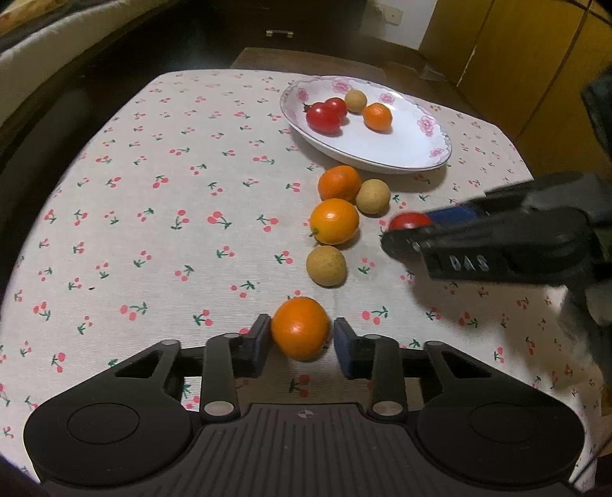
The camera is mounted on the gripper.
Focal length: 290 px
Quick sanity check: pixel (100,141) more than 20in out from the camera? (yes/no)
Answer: No
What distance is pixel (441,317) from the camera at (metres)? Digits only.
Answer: 0.196
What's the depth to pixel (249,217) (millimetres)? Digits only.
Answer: 214
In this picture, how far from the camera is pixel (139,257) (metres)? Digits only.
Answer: 0.180
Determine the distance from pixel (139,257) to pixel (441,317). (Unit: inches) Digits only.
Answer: 8.9
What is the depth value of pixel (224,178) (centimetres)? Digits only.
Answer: 22.9
